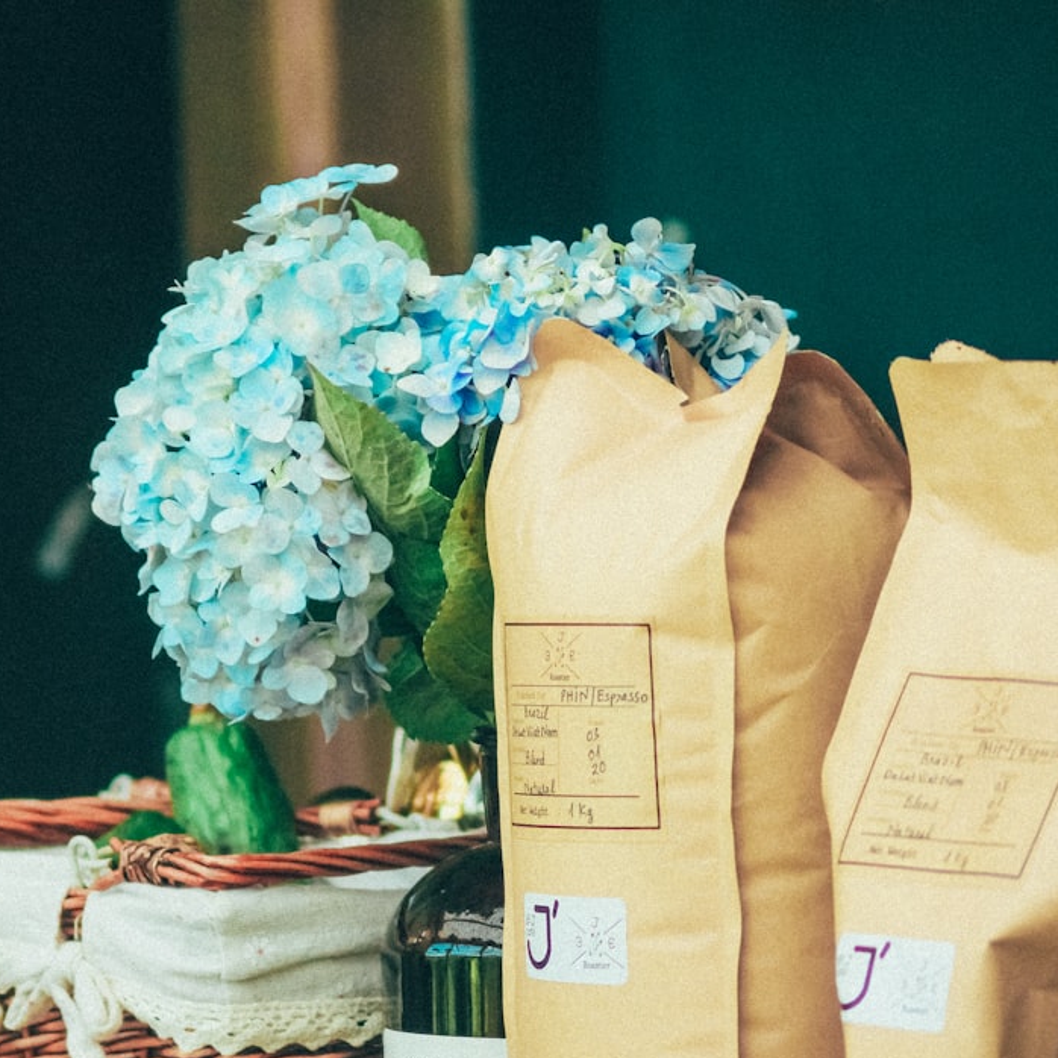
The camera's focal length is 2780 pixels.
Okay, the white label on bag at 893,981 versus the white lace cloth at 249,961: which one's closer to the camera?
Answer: That's the white label on bag.
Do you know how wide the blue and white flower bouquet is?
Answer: 1 foot, roughly.
